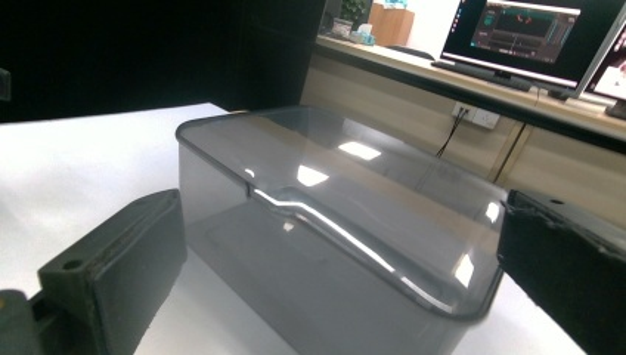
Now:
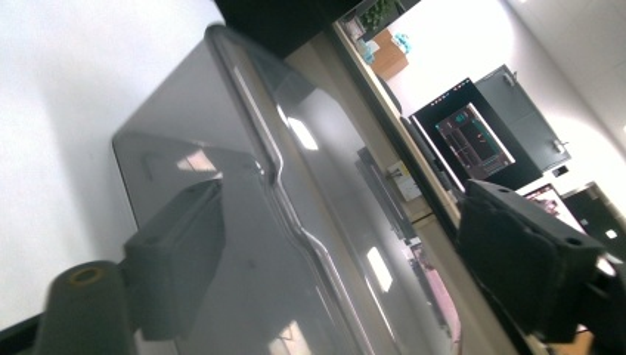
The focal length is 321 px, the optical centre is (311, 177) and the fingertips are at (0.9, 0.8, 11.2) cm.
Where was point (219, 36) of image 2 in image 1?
[183, 131]
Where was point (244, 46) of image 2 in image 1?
[210, 123]
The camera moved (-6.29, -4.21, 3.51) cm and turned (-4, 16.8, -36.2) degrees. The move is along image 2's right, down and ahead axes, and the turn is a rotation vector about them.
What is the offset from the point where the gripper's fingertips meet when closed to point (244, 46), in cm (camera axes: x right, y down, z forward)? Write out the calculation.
Match in image 1: (210, 123)
Lens distortion: small
Corrected for the turn = (210, 123) rotated by (4, -16.8, 36.2) degrees = (167, 4)
Shift in x = 167 − 244 = -77 px
Pixels from centre = 167 − 311 = -144 px
Depth = (focal length × move right − pixels from centre × move ahead) / shift = (321 × (-6.29) − (-144) × 3.51) / (-77) = (-2019.09 − (-505.44)) / (-77) = -1513.65 / (-77) = 19.7 cm
Right of the camera = (x − centre x) × depth / focal length = (244 − 311) × 19.7 / 321 = -4.1 cm
Down from the camera = (y − centre y) × depth / focal length = (46 − 177) × 19.7 / 321 = -8.0 cm
Offset = (right, down, depth) − fingertips = (-4.1, -8.0, 19.7) − (0.9, 0.8, 11.2) = (-5.0, -8.8, 8.5) cm
Between the fingers? no
